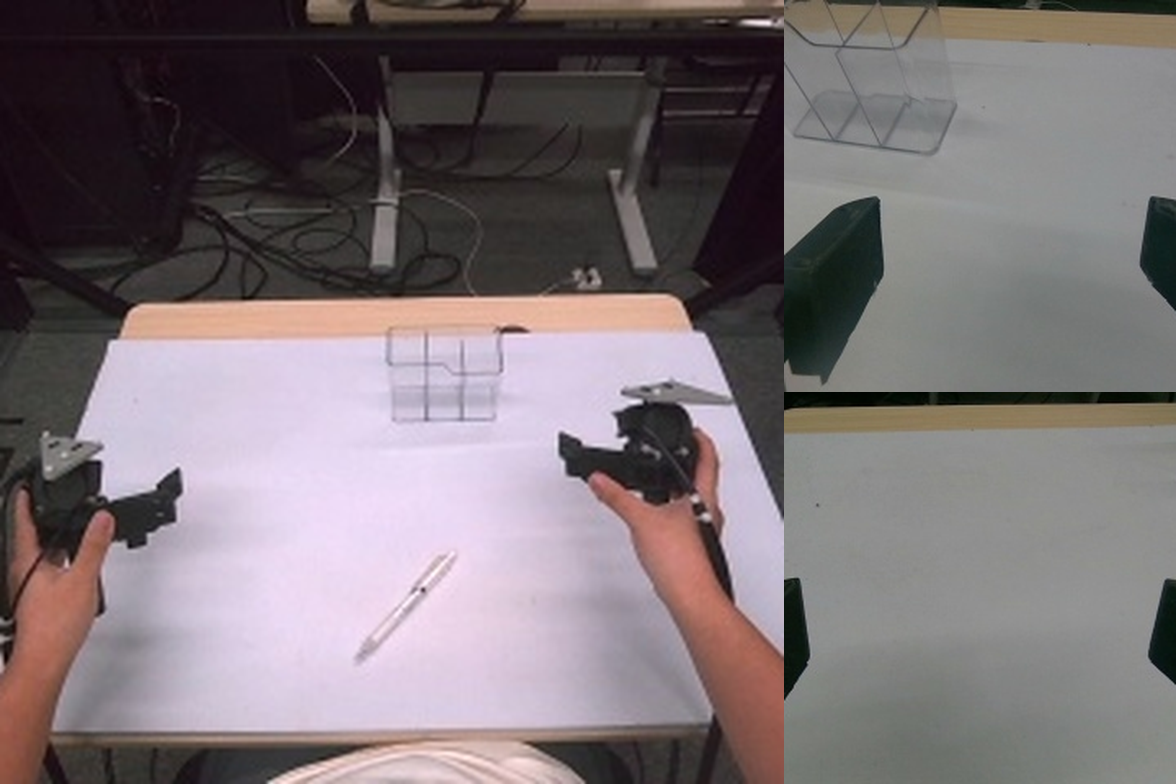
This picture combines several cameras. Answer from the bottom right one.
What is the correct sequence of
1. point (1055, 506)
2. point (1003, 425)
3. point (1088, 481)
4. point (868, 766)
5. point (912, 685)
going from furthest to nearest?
point (1003, 425) > point (1088, 481) > point (1055, 506) > point (912, 685) > point (868, 766)

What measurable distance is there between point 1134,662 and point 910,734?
0.132 m

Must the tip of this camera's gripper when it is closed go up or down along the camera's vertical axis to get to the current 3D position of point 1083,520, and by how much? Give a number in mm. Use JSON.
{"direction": "up", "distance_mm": 56}

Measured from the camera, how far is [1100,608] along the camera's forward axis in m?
0.232

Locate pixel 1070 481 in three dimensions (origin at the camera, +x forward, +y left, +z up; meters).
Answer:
(0.318, -0.079, 0.094)

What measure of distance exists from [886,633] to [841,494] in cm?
13.4

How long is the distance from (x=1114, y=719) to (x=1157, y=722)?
0.023 m

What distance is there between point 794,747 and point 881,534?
14.6 centimetres

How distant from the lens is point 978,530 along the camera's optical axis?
264 mm

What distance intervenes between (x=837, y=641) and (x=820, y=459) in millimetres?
183

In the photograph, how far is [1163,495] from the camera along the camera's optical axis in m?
0.320

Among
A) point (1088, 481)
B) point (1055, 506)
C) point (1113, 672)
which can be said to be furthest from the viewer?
point (1088, 481)

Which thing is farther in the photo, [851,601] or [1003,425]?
[1003,425]

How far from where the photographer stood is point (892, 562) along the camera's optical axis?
0.235 meters

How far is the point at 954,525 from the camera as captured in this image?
0.868ft

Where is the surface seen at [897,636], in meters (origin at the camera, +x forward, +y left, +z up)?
(0.201, 0.048, -0.028)

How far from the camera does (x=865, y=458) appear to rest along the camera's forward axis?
306 mm

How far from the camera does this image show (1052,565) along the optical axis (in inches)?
9.87

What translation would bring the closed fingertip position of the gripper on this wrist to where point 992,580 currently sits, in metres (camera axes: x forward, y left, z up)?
(0.124, -0.006, 0.007)

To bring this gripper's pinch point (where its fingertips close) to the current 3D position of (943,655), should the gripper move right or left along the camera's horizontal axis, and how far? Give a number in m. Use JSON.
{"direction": "left", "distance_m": 0.023}

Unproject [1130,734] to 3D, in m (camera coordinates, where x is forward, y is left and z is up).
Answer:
(0.184, -0.076, -0.074)

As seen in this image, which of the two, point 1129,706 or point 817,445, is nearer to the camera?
point 1129,706

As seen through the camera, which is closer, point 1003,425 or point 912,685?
point 912,685

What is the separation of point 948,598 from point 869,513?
97 mm

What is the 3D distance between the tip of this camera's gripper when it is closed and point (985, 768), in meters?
0.097

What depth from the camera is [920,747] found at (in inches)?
6.53

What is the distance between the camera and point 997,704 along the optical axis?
0.604 ft
